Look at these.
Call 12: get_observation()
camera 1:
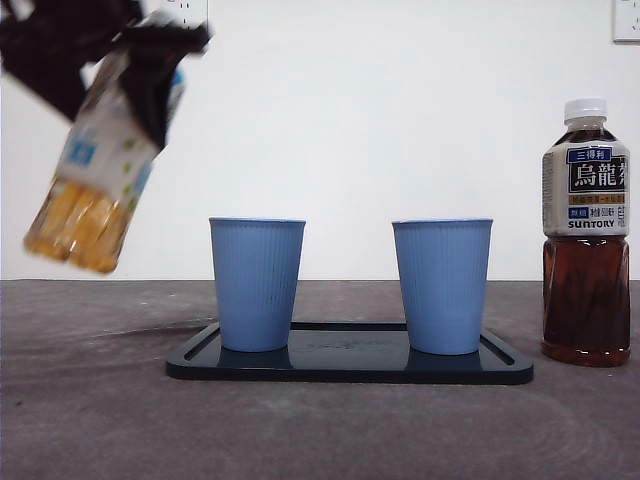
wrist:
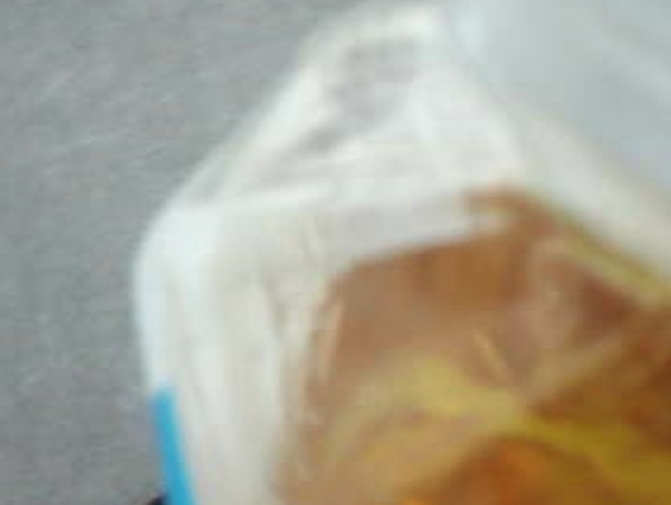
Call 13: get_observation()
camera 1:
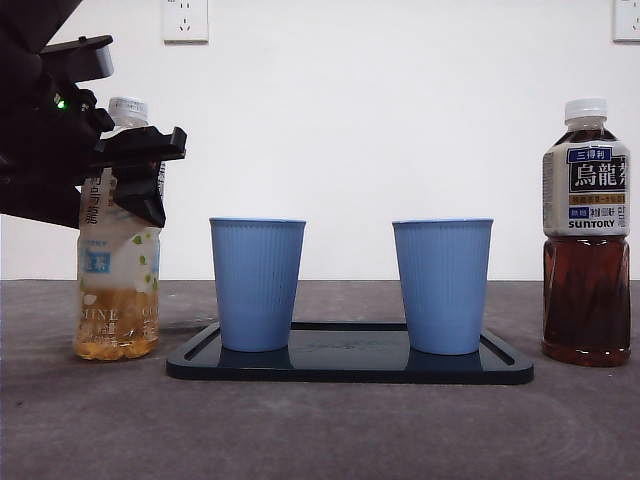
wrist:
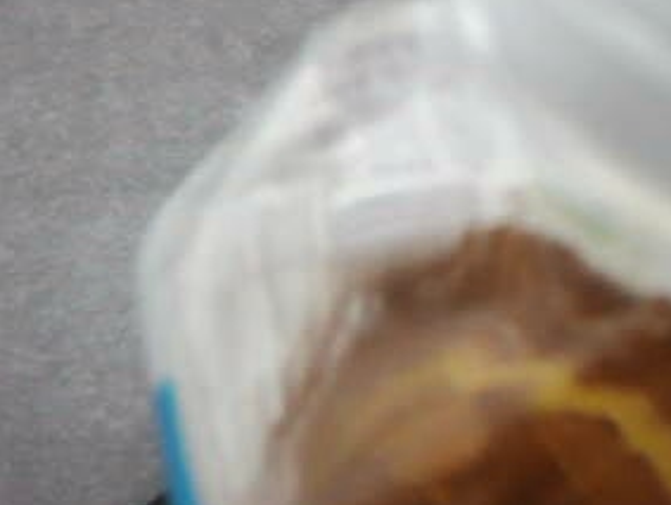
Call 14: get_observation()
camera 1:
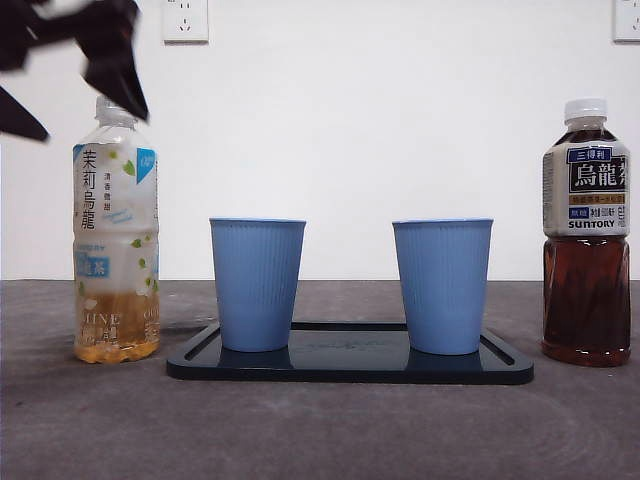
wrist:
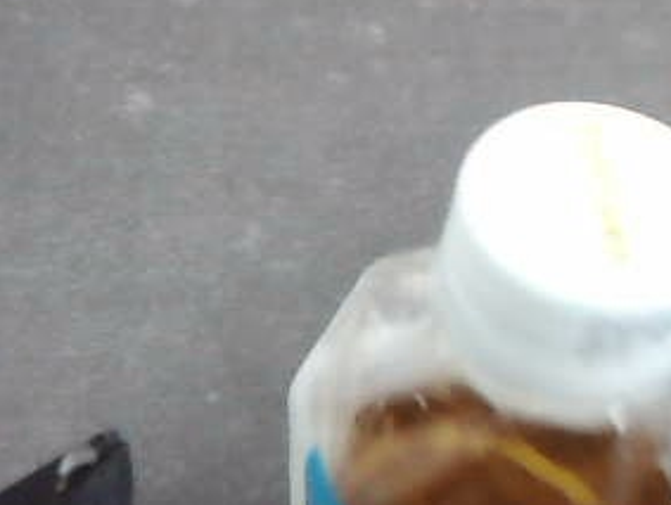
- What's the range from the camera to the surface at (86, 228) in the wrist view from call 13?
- Approximately 27.9 centimetres
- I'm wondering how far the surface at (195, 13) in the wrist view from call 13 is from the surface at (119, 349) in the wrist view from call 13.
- Approximately 11.1 centimetres
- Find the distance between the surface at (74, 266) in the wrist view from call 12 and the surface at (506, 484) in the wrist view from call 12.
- Approximately 28.5 centimetres
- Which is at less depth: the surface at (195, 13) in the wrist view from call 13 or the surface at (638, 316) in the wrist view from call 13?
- The surface at (638, 316) in the wrist view from call 13
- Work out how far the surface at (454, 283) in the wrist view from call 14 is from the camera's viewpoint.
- Approximately 11.4 centimetres
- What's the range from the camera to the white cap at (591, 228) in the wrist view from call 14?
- Approximately 11.1 centimetres
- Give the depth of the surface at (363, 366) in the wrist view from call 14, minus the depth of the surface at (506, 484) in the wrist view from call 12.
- 4.0 centimetres
